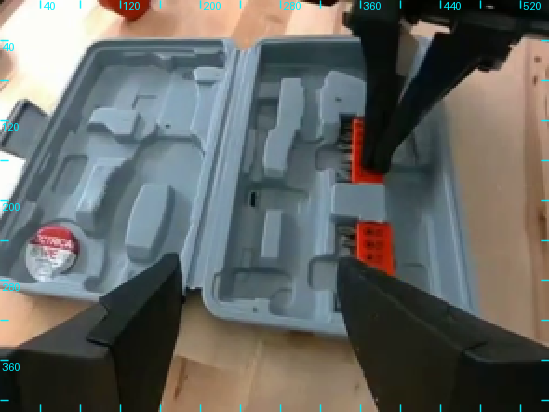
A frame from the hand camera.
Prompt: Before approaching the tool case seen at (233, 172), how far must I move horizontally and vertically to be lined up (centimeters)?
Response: 0.5 centimeters left, then 0.0 centimeters up

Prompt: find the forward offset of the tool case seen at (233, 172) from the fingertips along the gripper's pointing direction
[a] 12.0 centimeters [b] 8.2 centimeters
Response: a

